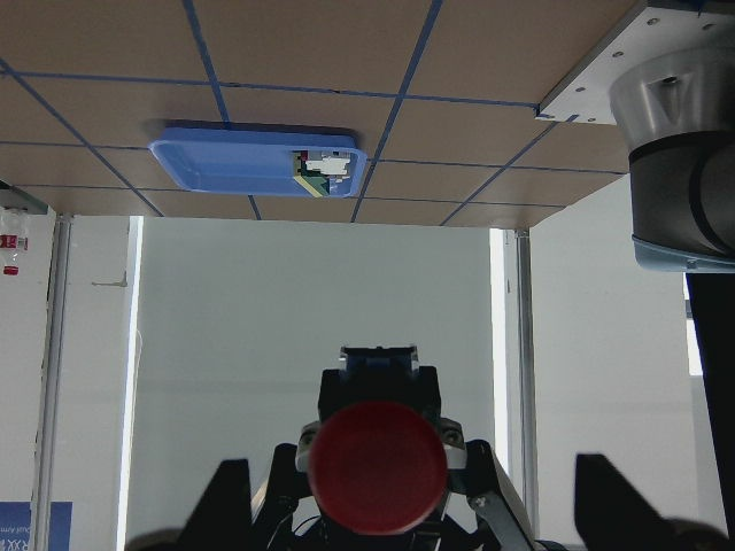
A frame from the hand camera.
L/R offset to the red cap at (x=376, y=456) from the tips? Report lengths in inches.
Left: 0.4 inches
